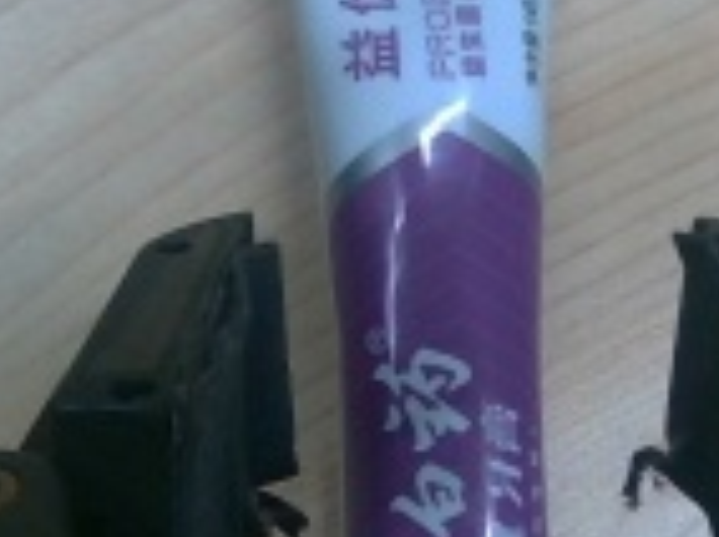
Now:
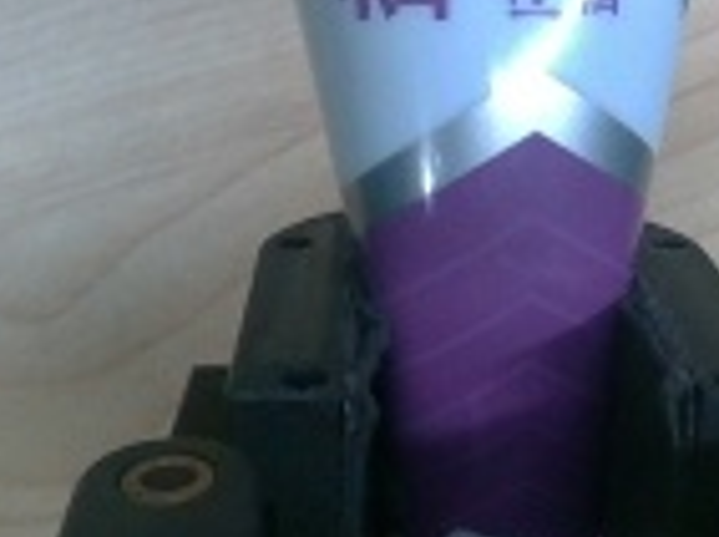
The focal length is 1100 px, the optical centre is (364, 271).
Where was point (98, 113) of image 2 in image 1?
out of view
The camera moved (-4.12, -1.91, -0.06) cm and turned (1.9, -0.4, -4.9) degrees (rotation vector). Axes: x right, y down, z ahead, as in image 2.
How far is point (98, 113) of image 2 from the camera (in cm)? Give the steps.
Match in image 1: out of view, so can't triangulate
Estimated depth ≈ 17.0 cm
